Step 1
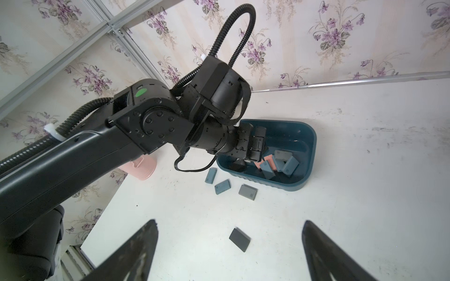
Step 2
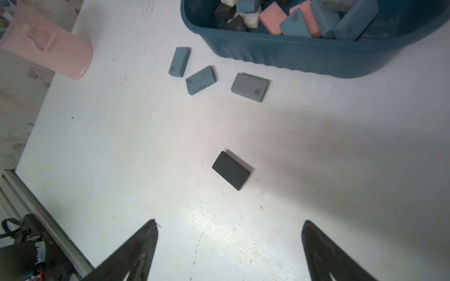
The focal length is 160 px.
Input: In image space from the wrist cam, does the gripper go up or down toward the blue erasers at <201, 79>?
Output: Up.
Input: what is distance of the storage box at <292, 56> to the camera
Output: 0.158 metres.
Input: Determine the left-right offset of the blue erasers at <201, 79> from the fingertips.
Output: Left 0.039 metres.
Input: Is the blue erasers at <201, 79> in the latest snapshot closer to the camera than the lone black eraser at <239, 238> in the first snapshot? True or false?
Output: True.
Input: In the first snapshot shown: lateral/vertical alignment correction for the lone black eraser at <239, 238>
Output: Right 0.029 metres / down 0.265 metres.
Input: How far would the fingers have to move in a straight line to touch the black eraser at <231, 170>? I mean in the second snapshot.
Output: 0.100 metres.
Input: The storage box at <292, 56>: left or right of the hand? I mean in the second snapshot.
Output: Right.
